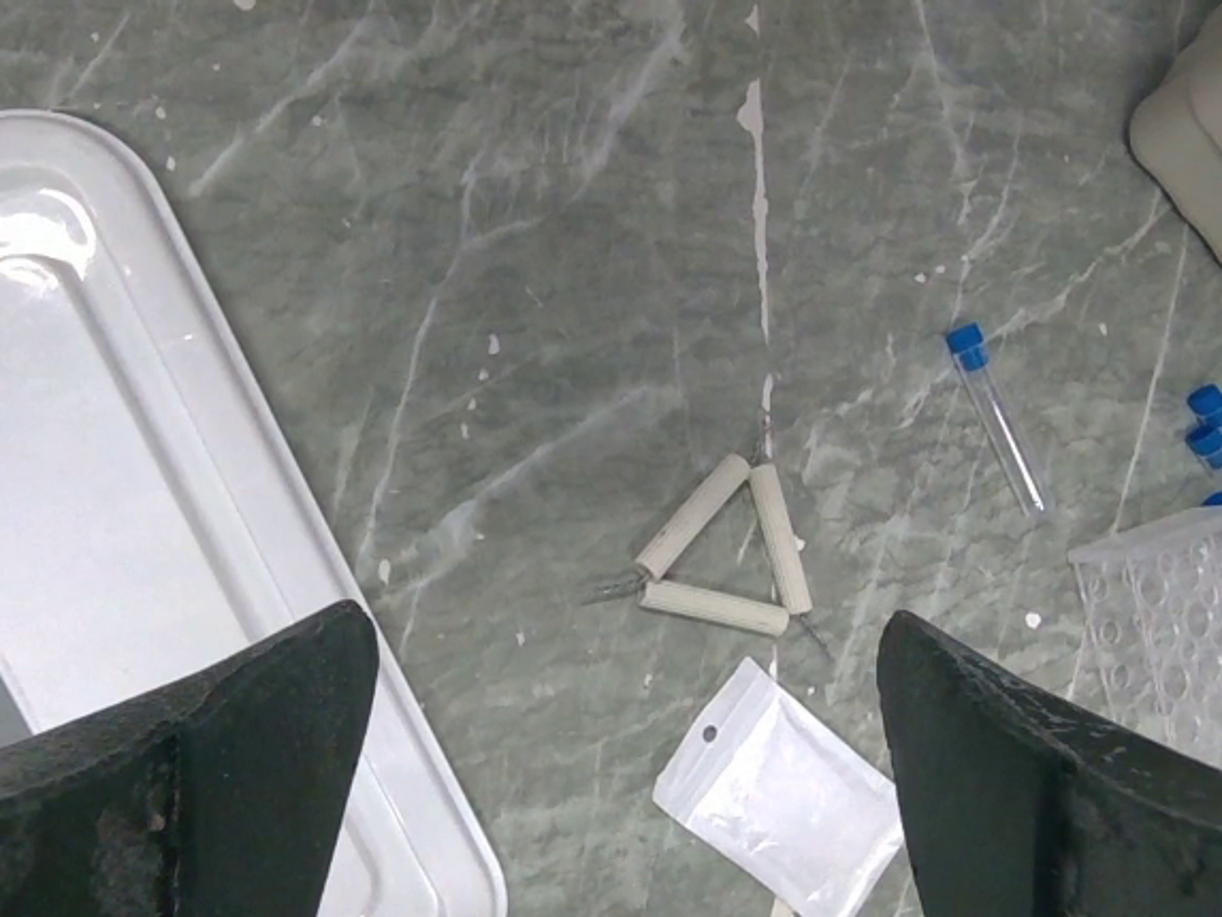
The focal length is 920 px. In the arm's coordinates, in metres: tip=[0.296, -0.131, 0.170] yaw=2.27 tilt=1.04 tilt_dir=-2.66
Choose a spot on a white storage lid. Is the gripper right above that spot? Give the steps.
White storage lid: at (15, 427)
Going straight down, the gripper lands at: (473, 621)
Gap right in the picture ≈ -0.130 m
Gap up in the picture ≈ 0.052 m
Picture right, in the arm's axes = (cos(yaw), sin(yaw)) = (cos(2.27), sin(2.27)) = (-0.644, 0.765)
Picture up, in the arm's axes = (-sin(yaw), cos(yaw)) = (-0.765, -0.644)
Move = gap right × picture right + gap up × picture up = -0.130 × (-0.644, 0.765) + 0.052 × (-0.765, -0.644) = (0.044, -0.133) m
Target = tip + move = (0.296, -0.131) + (0.044, -0.133) = (0.340, -0.264) m
Distance to move = √(0.044² + (-0.133)²) = 0.140 m
Lined up (within 0.02 m)? 0.140 ≥ 0.02, so no
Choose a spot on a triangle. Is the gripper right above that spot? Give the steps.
Triangle: at (730, 555)
Going straight down, the gripper lands at: (473, 621)
Gap right in the picture ≈ 0.091 m
Gap up in the picture ≈ 0.026 m
Picture right, in the arm's axes = (cos(yaw), sin(yaw)) = (cos(2.27), sin(2.27)) = (-0.644, 0.765)
Picture up, in the arm's axes = (-sin(yaw), cos(yaw)) = (-0.765, -0.644)
Move = gap right × picture right + gap up × picture up = 0.091 × (-0.644, 0.765) + 0.026 × (-0.765, -0.644) = (-0.078, 0.053) m
Target = tip + move = (0.296, -0.131) + (-0.078, 0.053) = (0.218, -0.078) m
Distance to move = √((-0.078)² + 0.053²) = 0.094 m
Lined up (within 0.02 m)? 0.094 ≥ 0.02, so no
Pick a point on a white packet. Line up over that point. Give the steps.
White packet: at (779, 794)
Going straight down, the gripper lands at: (473, 621)
Gap right in the picture ≈ 0.109 m
Gap up in the picture ≈ -0.059 m
Picture right, in the arm's axes = (cos(yaw), sin(yaw)) = (cos(2.27), sin(2.27)) = (-0.644, 0.765)
Picture up, in the arm's axes = (-sin(yaw), cos(yaw)) = (-0.765, -0.644)
Move = gap right × picture right + gap up × picture up = 0.109 × (-0.644, 0.765) + (-0.059) × (-0.765, -0.644) = (-0.025, 0.121) m
Target = tip + move = (0.296, -0.131) + (-0.025, 0.121) = (0.271, -0.010) m
Distance to move = √((-0.025)² + 0.121²) = 0.124 m
Lined up already (within 0.02 m)? 0.124 ≥ 0.02, so no
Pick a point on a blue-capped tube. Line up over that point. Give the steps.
Blue-capped tube: at (997, 416)
Going straight down, the gripper lands at: (473, 621)
Gap right in the picture ≈ 0.207 m
Gap up in the picture ≈ 0.086 m
Picture right, in the arm's axes = (cos(yaw), sin(yaw)) = (cos(2.27), sin(2.27)) = (-0.644, 0.765)
Picture up, in the arm's axes = (-sin(yaw), cos(yaw)) = (-0.765, -0.644)
Move = gap right × picture right + gap up × picture up = 0.207 × (-0.644, 0.765) + 0.086 × (-0.765, -0.644) = (-0.199, 0.103) m
Target = tip + move = (0.296, -0.131) + (-0.199, 0.103) = (0.097, -0.028) m
Distance to move = √((-0.199)² + 0.103²) = 0.224 m
Lined up already (within 0.02 m)? 0.224 ≥ 0.02, so no
